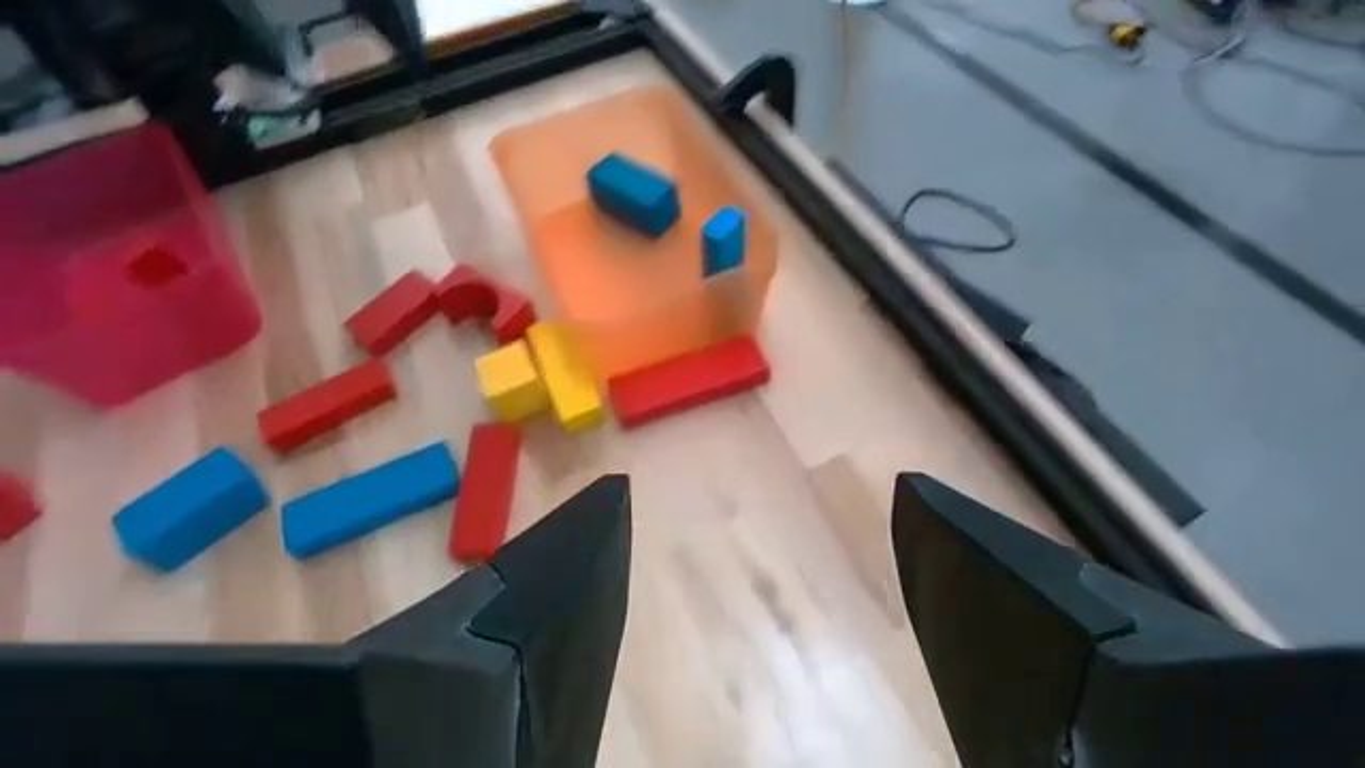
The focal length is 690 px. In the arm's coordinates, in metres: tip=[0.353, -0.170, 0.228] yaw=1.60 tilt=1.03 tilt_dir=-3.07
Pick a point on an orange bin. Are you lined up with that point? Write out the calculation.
Orange bin: pixel (630, 265)
Going straight down, the gripper lands: below the picture
Offset right in the picture: about -0.067 m
Offset up in the picture: about 0.297 m
Picture right, in the arm's axes = (cos(yaw), sin(yaw)) = (cos(1.60), sin(1.60)) = (-0.029, 1.000)
Picture up, in the arm's axes = (-sin(yaw), cos(yaw)) = (-1.000, -0.029)
Move = offset right * picture right + offset up * picture up = -0.067 * (-0.029, 1.000) + 0.297 * (-1.000, -0.029) = (-0.295, -0.076) m
Goal = tip + move = (0.353, -0.170) + (-0.295, -0.076) = (0.058, -0.246) m
Length of the move = sqrt((-0.295)^2 + (-0.076)^2) = 0.305 m
Lined up (within 0.02 m)? 0.305 >= 0.02, so no
